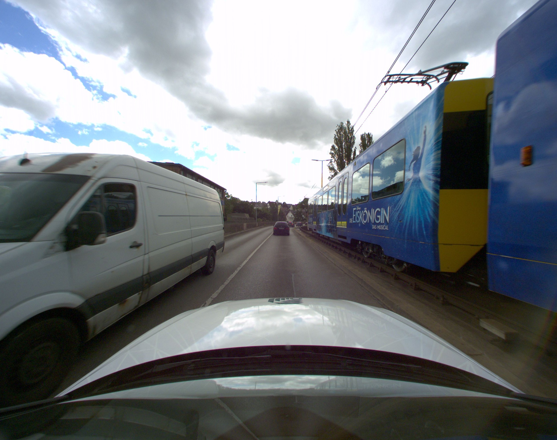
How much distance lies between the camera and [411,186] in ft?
12.7

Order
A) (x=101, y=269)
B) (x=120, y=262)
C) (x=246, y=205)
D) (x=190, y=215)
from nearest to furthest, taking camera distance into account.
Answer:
(x=101, y=269) < (x=120, y=262) < (x=190, y=215) < (x=246, y=205)

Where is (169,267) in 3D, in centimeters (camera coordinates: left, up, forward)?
(202, -86, 373)

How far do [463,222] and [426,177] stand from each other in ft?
3.99

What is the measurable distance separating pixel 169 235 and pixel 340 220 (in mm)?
6559

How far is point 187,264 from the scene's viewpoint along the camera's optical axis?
4417 millimetres

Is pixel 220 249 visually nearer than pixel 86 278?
No

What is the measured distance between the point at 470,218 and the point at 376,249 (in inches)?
118

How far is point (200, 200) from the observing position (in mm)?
5458

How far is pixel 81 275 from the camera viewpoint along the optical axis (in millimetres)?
2154

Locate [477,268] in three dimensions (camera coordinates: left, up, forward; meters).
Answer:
(-2.38, -0.60, 2.55)

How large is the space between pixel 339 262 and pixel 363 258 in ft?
3.65

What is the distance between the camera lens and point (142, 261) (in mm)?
3005

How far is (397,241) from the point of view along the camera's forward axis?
4311mm

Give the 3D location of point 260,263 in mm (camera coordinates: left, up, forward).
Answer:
(766, -1577, 7440)

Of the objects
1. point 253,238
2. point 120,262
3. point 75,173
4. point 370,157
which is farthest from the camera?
point 253,238

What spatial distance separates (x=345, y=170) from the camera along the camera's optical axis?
8.28 metres

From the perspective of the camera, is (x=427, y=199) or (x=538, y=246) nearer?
(x=538, y=246)

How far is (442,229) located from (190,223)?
4.93m

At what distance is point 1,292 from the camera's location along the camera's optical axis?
1736 millimetres

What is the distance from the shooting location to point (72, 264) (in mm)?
2084

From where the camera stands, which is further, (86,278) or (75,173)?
(75,173)

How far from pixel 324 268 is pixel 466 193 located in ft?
14.7
